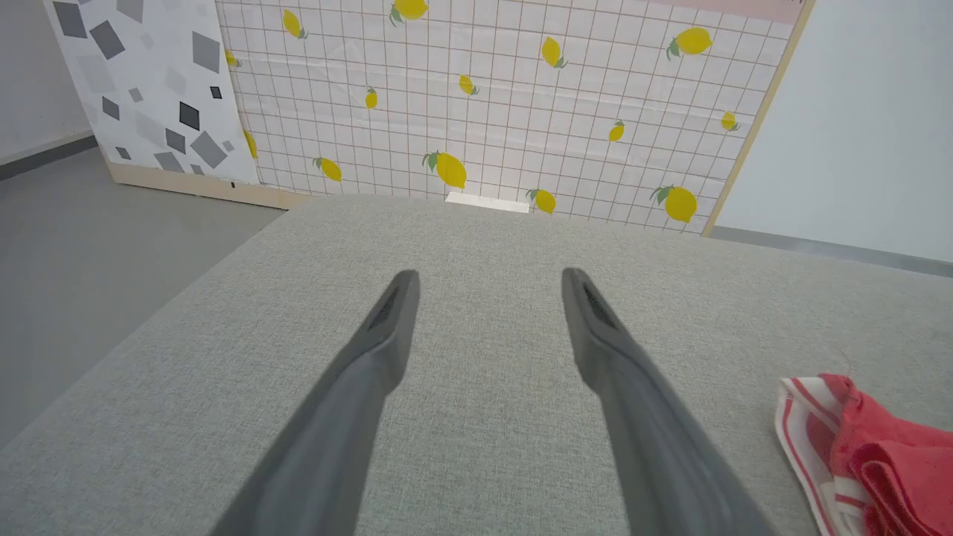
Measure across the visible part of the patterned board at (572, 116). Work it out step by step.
Real span ~ 126.4 cm
Endpoints: (240, 116), (755, 116)
Span in the image = 755 - 240 = 515 px
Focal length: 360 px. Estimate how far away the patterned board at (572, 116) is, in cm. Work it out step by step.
Depth = focal length * real span / span in the image = 360 * 126.4 / 515 = 88.4 cm
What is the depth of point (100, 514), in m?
0.165
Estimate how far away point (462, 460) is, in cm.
19.6
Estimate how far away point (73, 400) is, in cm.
21.8
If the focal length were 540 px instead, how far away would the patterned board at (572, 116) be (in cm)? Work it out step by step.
Depth = focal length * real span / span in the image = 540 * 126.4 / 515 = 132.5 cm
